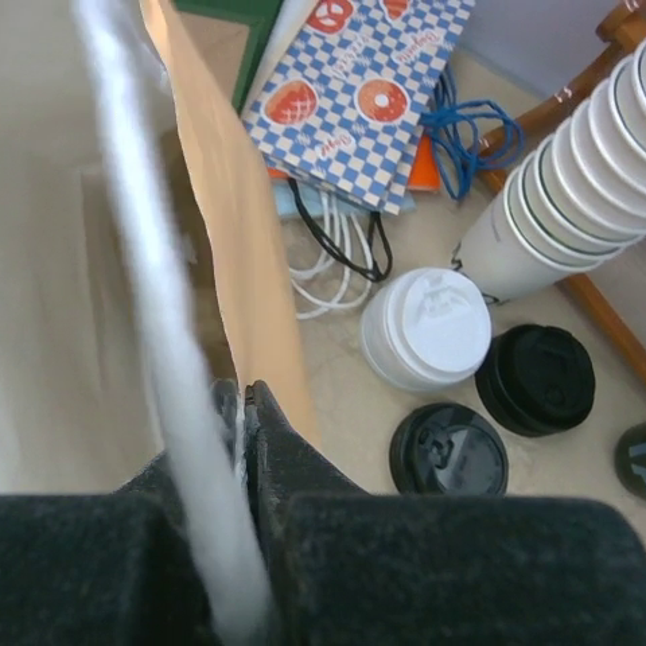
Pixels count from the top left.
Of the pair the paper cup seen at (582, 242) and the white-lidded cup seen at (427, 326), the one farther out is the white-lidded cup.
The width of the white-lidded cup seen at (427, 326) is 9.8 cm.
